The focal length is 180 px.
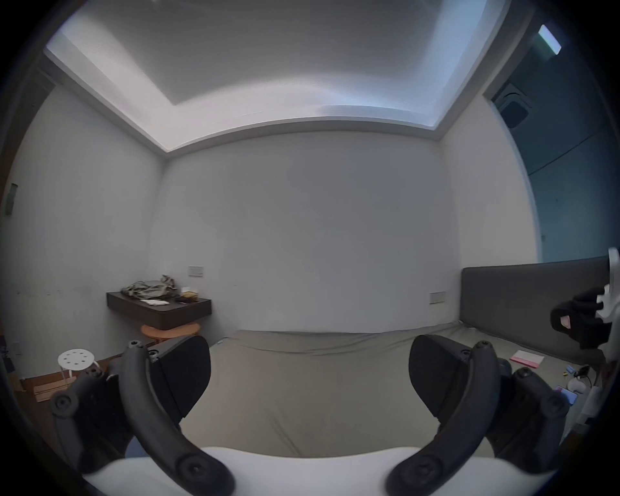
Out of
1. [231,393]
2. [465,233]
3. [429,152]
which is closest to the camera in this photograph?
[231,393]

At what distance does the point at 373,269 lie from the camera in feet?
4.60

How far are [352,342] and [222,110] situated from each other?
2654 millimetres

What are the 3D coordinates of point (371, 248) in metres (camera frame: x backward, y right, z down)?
(-1.422, 0.494, -0.004)

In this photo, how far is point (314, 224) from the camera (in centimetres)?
147.9

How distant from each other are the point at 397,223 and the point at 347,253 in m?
0.50

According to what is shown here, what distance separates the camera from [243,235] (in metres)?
1.52

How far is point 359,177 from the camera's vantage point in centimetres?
149.4

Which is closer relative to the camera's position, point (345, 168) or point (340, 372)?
point (340, 372)

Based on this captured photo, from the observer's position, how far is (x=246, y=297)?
145.8 centimetres

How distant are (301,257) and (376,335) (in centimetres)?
86.0

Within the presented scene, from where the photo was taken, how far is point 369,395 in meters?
0.59

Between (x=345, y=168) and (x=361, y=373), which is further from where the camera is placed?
(x=345, y=168)

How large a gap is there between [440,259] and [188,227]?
7.871ft

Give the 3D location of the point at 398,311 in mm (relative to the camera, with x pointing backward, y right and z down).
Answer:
(-1345, 729, 514)

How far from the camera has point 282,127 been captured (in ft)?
4.96

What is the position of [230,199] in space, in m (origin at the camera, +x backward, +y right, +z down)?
(-1.566, -0.742, -0.458)

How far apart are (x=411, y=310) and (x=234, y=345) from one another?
55.25 inches

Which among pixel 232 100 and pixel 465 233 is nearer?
pixel 465 233

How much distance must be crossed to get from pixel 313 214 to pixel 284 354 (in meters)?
1.07

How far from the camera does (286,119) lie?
1.46 meters

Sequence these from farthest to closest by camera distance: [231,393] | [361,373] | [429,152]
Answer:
[429,152] → [361,373] → [231,393]

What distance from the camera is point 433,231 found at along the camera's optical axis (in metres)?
1.39
